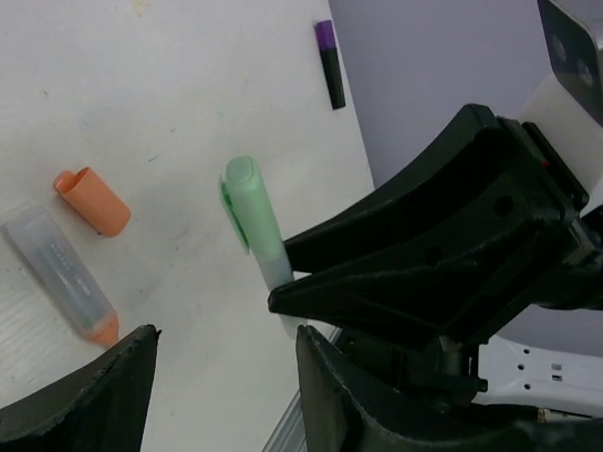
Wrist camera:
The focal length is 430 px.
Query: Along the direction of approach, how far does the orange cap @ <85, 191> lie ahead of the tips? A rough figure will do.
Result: Estimated 11 centimetres.
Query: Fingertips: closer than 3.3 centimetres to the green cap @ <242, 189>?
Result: no
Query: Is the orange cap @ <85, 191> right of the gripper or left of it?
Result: Left, no doubt.
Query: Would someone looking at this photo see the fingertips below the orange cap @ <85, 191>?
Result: Yes.
